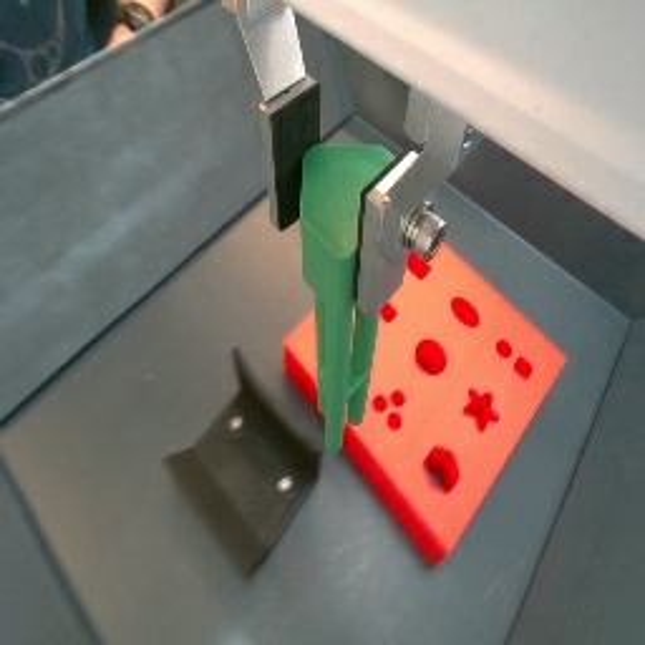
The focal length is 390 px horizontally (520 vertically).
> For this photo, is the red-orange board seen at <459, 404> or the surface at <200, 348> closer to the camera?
The red-orange board seen at <459, 404>.
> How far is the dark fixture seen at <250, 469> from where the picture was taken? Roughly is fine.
Approximately 17 inches.
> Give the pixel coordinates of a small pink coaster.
Not in the image.
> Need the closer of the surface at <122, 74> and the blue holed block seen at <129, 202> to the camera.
Not in the image.
